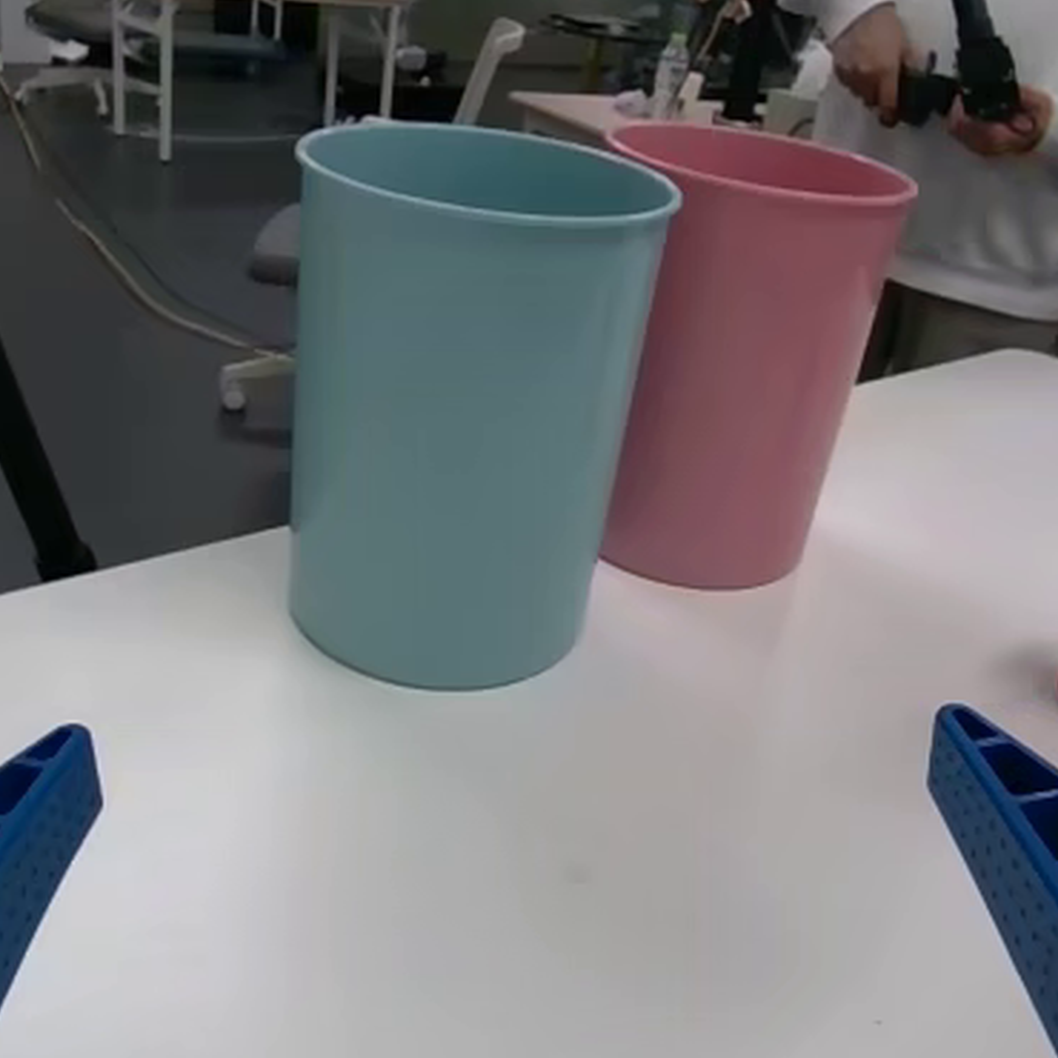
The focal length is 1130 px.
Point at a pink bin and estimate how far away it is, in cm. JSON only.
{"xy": [770, 290], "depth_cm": 48.5}
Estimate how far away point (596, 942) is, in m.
0.360
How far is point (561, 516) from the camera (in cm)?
43.8
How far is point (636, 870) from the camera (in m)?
0.389
